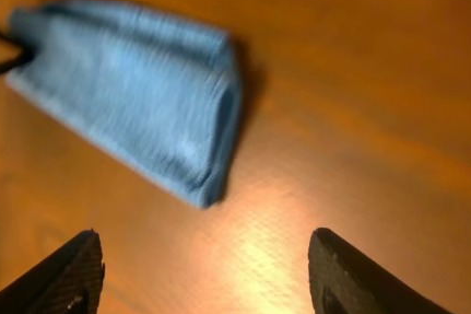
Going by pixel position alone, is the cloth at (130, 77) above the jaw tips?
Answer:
Yes.
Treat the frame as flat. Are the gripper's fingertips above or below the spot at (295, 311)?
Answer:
Above.
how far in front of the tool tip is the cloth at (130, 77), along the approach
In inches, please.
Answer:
8.1 inches.
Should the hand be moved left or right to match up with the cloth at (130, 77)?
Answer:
Left.
